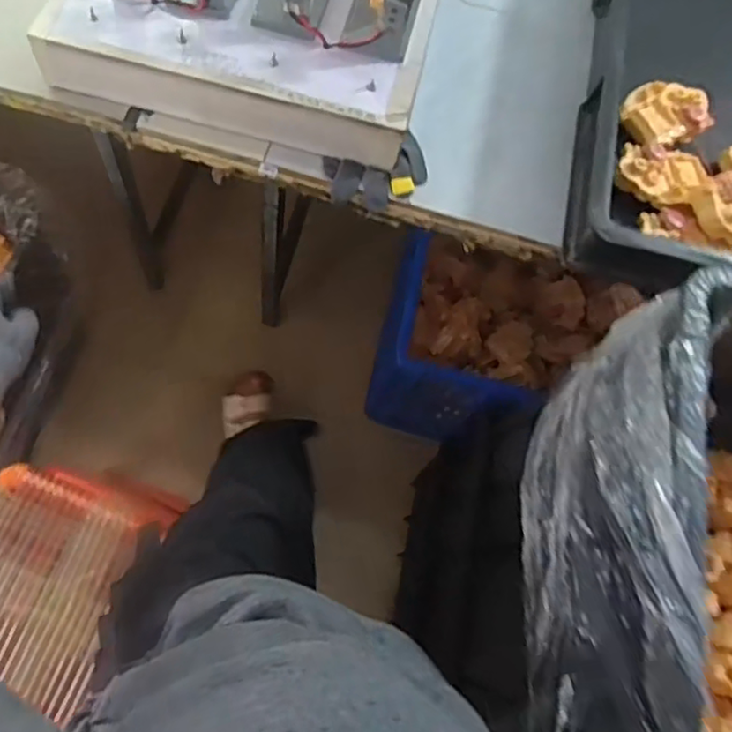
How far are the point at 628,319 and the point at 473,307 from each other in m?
0.614

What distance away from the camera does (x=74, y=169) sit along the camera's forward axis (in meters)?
1.223

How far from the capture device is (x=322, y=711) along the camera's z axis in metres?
0.228

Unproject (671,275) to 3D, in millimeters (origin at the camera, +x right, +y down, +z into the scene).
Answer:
(262, -84, 581)

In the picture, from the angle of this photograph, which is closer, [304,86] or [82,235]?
[304,86]

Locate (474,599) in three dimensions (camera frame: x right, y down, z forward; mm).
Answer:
(131, 293, 873)

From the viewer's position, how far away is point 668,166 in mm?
686

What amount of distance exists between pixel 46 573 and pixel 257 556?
0.305m

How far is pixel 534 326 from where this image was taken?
48.58 inches

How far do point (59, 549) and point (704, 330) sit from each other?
0.692 meters

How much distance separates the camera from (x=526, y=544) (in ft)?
2.030

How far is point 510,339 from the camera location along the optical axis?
120.8 centimetres

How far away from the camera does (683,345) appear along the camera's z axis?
48.6 cm

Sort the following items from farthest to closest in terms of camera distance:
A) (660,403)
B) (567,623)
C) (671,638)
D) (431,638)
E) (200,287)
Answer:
1. (200,287)
2. (431,638)
3. (567,623)
4. (660,403)
5. (671,638)

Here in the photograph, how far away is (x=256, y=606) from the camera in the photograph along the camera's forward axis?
43.5cm

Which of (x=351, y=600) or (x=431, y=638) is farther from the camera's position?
(x=351, y=600)

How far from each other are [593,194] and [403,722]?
505mm

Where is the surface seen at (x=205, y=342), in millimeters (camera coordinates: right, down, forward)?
(-383, -60, 1435)

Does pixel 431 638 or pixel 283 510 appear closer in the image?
pixel 283 510

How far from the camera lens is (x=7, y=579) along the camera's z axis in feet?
2.292

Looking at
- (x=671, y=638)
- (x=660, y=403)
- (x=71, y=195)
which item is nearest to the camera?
(x=671, y=638)

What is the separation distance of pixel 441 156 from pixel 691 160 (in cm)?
25.9

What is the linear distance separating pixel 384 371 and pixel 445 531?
365mm
